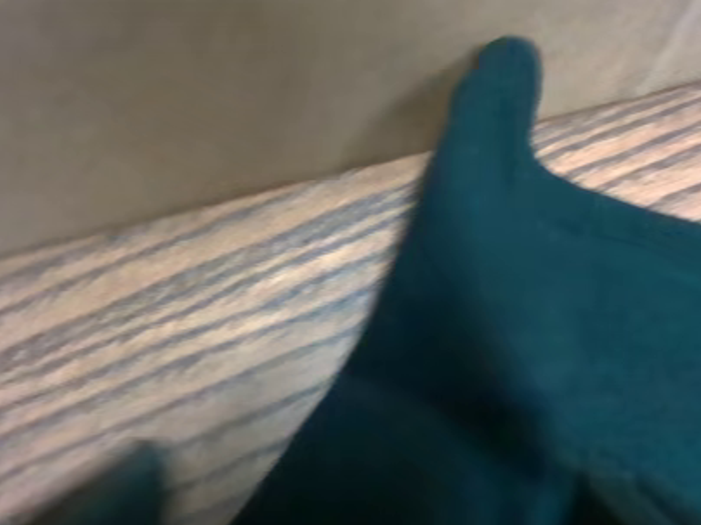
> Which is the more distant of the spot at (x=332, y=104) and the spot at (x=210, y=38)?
The spot at (x=332, y=104)
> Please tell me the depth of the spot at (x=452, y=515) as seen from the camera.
3.7 in
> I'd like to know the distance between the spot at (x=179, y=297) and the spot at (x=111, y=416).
1.1 in
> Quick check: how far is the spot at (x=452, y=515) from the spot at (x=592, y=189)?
3.1 in
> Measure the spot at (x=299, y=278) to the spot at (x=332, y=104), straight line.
1.4 in
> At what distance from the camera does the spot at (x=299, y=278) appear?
4.8 in
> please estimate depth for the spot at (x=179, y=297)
4.8 in
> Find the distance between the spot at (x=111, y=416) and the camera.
4.3 in
